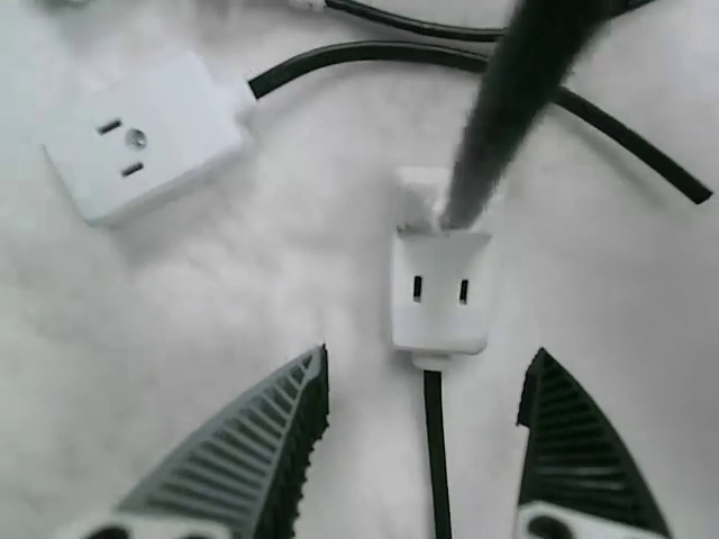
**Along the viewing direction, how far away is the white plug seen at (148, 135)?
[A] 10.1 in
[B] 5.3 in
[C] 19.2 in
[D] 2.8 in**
B

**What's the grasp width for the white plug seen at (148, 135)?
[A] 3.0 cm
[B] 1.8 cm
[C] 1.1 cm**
A

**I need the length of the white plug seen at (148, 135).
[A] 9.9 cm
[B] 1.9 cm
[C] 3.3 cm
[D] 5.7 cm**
D

